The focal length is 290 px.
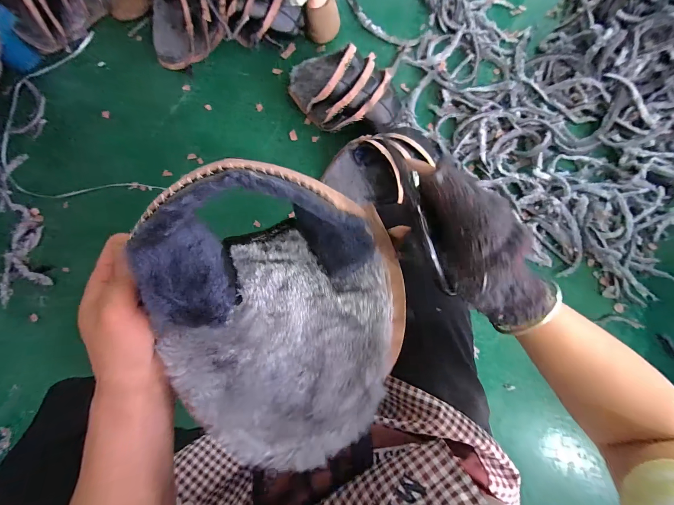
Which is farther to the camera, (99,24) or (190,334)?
(99,24)

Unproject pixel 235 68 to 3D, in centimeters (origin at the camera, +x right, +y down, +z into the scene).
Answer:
(-29.4, -53.4, 84.6)

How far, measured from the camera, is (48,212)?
2.551 feet

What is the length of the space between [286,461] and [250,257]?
0.171 metres

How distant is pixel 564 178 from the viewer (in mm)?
763

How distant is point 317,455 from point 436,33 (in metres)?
1.049

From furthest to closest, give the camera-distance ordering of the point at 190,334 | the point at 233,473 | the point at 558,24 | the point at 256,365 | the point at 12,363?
the point at 558,24 > the point at 12,363 > the point at 233,473 > the point at 256,365 > the point at 190,334

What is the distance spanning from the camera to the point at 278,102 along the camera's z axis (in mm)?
832

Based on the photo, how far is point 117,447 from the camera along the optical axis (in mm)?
211

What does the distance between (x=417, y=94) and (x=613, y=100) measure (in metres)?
0.507

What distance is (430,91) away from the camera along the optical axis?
0.811 metres

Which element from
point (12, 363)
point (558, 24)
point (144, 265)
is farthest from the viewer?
point (558, 24)

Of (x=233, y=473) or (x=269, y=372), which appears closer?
(x=269, y=372)

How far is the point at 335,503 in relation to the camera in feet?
0.881

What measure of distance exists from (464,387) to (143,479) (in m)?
0.325

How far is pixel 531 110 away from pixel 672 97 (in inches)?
13.27

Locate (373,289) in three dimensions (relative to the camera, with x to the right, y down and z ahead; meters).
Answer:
(0.033, 0.033, 0.266)

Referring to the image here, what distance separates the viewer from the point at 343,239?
0.830 ft

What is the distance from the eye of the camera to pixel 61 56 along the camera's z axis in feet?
2.776

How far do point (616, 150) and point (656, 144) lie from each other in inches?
4.44

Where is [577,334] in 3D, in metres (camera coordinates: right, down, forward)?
(0.206, 0.070, 0.251)

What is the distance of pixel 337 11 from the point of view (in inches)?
32.71

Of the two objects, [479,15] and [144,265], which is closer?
[144,265]
